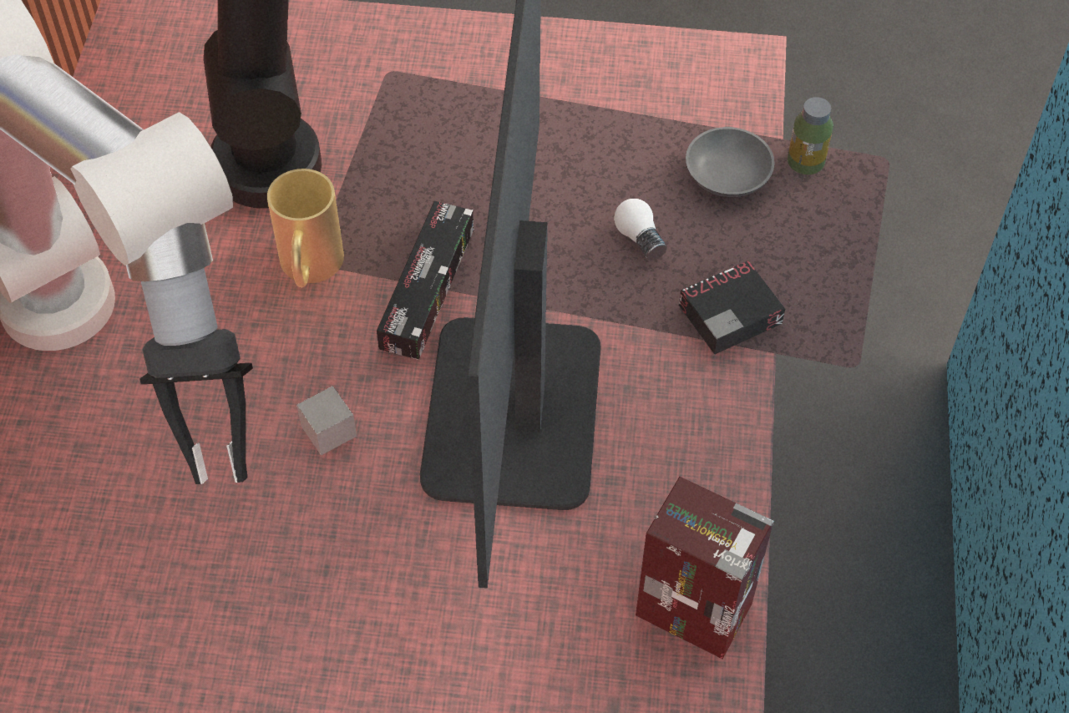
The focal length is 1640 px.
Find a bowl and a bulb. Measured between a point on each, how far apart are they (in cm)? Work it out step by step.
Bowl: at (730, 161), depth ≈ 187.5 cm
Bulb: at (640, 227), depth ≈ 178.2 cm
Difference in the image plane ≈ 13.7 cm
Depth difference = 187.5 - 178.2 = 9.3 cm
Distance = √(difference in the image plane² + depth difference²) = √(13.7² + 9.3²) = 16.6 cm
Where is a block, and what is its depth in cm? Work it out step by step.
Location: (326, 420)
Edge pixels: (314, 396), (340, 444)
Apparent size = √((340 - 314)² + (444 - 396)²) = 55 px
Physical size ≈ 5.6 cm
Depth = focal length · physical size / apparent size = 1640 · 5.6 / 55 = 167.0 cm
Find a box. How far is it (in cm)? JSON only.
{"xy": [701, 566], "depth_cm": 141.7}
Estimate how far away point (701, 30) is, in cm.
199.8
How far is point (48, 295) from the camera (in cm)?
168.8
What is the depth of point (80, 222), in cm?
164.1
